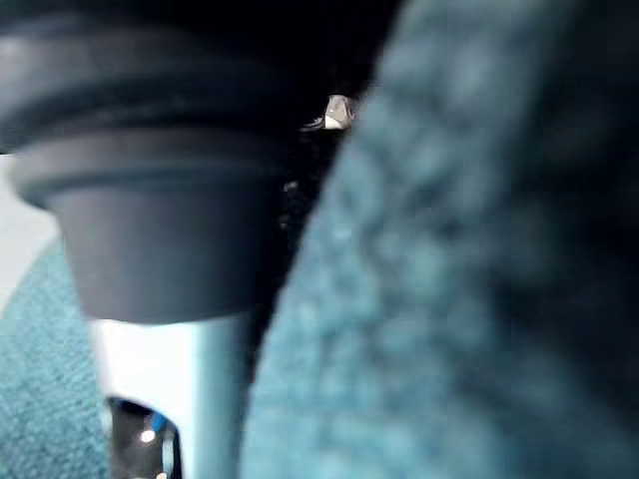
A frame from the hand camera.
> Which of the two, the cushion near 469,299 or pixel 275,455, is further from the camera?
pixel 275,455
